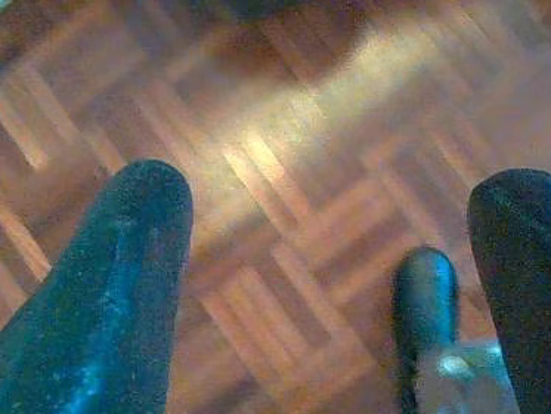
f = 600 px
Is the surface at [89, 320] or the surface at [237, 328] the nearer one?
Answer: the surface at [89, 320]
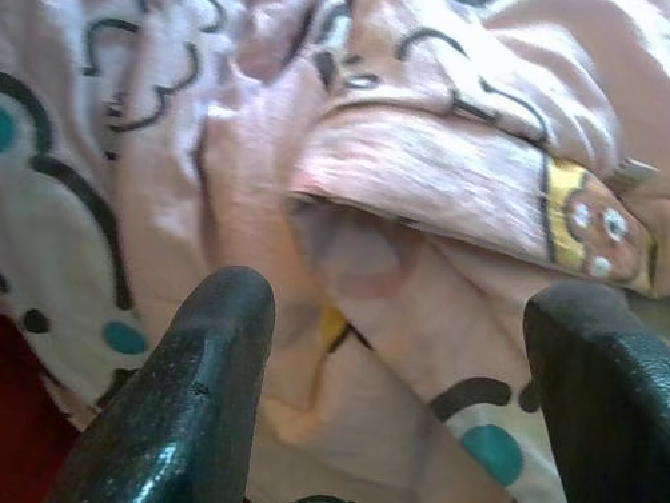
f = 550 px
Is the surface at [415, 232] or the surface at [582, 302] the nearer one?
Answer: the surface at [582, 302]
